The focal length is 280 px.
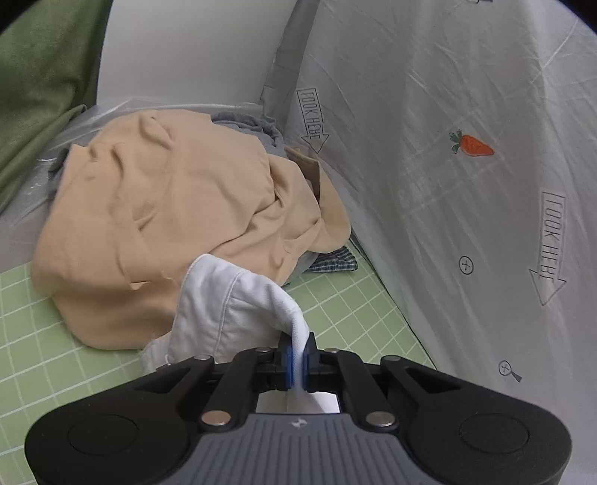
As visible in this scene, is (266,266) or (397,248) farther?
(397,248)

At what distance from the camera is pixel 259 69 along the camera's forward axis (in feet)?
1.630

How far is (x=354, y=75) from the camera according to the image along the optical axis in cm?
40.4

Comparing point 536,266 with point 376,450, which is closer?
point 376,450

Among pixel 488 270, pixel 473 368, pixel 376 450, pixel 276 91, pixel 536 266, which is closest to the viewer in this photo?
pixel 376 450

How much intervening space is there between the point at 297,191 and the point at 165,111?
20.8 cm

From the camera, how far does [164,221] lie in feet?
0.802

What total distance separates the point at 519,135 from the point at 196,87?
1.853 ft

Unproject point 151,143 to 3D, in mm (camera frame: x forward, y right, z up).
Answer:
(249, -160, 139)

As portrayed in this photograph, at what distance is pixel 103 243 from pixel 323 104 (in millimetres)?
462

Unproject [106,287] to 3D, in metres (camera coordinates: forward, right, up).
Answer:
(0.203, -0.170, -0.014)

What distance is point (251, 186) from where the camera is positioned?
0.972ft

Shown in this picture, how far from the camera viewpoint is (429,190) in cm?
39.0

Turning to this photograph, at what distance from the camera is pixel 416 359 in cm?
43.9

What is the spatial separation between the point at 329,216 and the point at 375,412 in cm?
39.9

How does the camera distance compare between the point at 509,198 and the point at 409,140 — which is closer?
the point at 509,198

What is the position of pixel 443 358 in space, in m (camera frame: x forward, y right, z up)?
(0.441, 0.260, -0.158)

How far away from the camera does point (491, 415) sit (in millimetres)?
52

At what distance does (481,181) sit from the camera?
31.6cm

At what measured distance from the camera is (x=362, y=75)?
0.393 m

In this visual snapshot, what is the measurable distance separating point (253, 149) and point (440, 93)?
0.943ft

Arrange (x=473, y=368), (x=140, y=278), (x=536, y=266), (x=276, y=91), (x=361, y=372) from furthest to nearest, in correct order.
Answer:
(x=276, y=91)
(x=473, y=368)
(x=536, y=266)
(x=140, y=278)
(x=361, y=372)

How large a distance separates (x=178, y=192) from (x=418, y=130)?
0.354 meters
